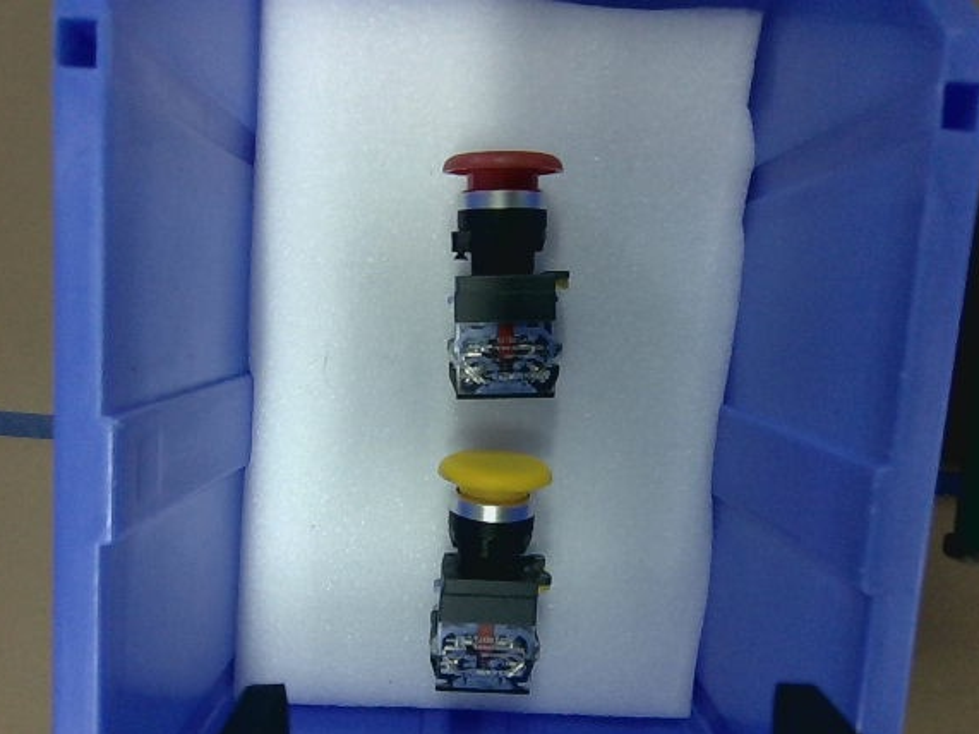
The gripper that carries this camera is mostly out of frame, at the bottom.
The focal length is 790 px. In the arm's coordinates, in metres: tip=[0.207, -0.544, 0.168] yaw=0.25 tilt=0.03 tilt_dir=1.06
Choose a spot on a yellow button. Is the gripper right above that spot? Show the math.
Yellow button: at (496, 479)
Going straight down, the gripper lands at: (509, 560)
Gap right in the image ≈ -0.003 m
Gap up in the image ≈ 0.028 m
Image right, in the arm's axes = (cos(yaw), sin(yaw)) = (cos(0.25), sin(0.25)) = (0.969, 0.247)
Image up, in the arm's axes = (-sin(yaw), cos(yaw)) = (-0.247, 0.969)
Move = gap right × image right + gap up × image up = -0.003 × (0.969, 0.247) + 0.028 × (-0.247, 0.969) = (-0.010, 0.026) m
New position = tip + move = (0.207, -0.544) + (-0.010, 0.026) = (0.197, -0.518) m
Length of the move = √((-0.010)² + 0.026²) = 0.028 m
Lined up (within 0.02 m)? 0.028 ≥ 0.02, so no
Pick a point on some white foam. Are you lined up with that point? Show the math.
White foam: at (378, 86)
Going straight down, the gripper lands at: (509, 560)
Gap right in the image ≈ -0.040 m
Gap up in the image ≈ 0.159 m
Image right, in the arm's axes = (cos(yaw), sin(yaw)) = (cos(0.25), sin(0.25)) = (0.969, 0.247)
Image up, in the arm's axes = (-sin(yaw), cos(yaw)) = (-0.247, 0.969)
Move = gap right × image right + gap up × image up = -0.040 × (0.969, 0.247) + 0.159 × (-0.247, 0.969) = (-0.078, 0.144) m
New position = tip + move = (0.207, -0.544) + (-0.078, 0.144) = (0.129, -0.400) m
Length of the move = √((-0.078)² + 0.144²) = 0.164 m
Lined up (within 0.02 m)? 0.164 ≥ 0.02, so no
